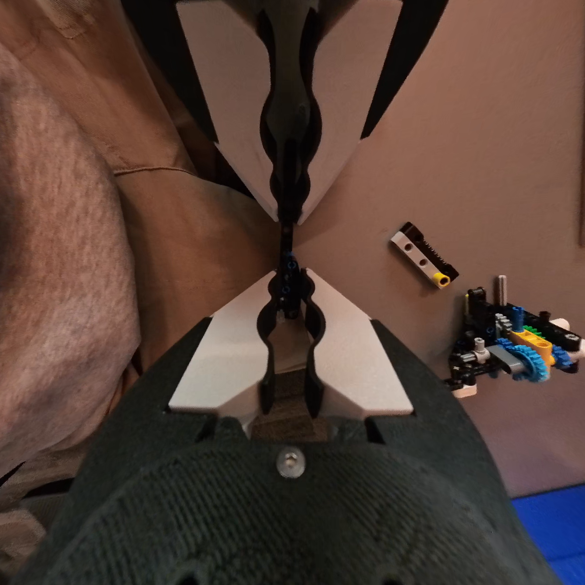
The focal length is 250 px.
Give me the depth of the surface at x=214, y=133. I need it in millimetres. -> 99 mm
Is the camera closer to the surface at x=213, y=276 than to the surface at x=86, y=239? Reply YES or NO. -> NO
Give an estimate of the distance between the surface at x=482, y=296 and the surface at x=213, y=276. I need it in millimetres. -> 201 mm
Is the surface at x=207, y=214 nearer to the point the photo was taken from than the surface at x=366, y=12? Reply YES or NO. -> NO
the depth at the surface at x=482, y=296, in millimetres? -> 171 mm
what is distance of the surface at x=484, y=64 to the camera
I need it in millimetres. -> 137 mm
